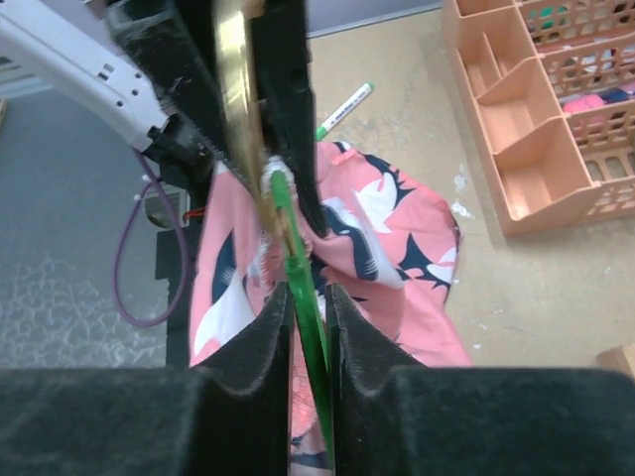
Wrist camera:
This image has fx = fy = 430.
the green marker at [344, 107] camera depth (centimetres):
57.9
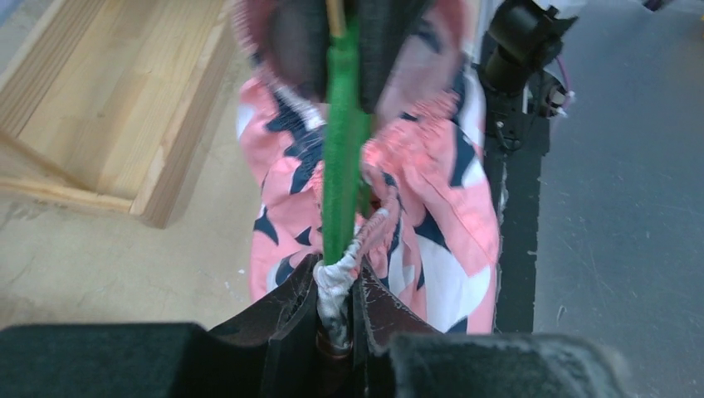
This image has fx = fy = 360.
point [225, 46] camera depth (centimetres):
50.3
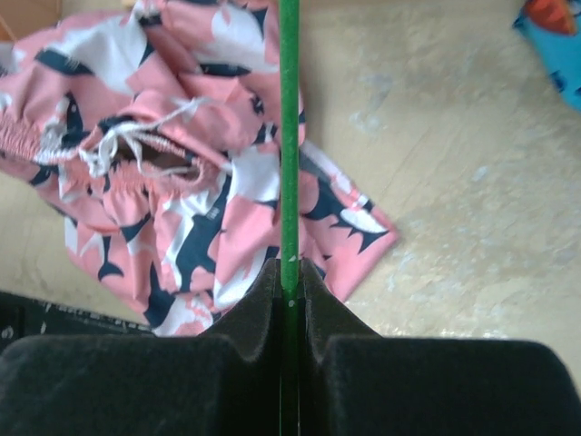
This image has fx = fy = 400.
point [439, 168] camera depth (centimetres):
35.5
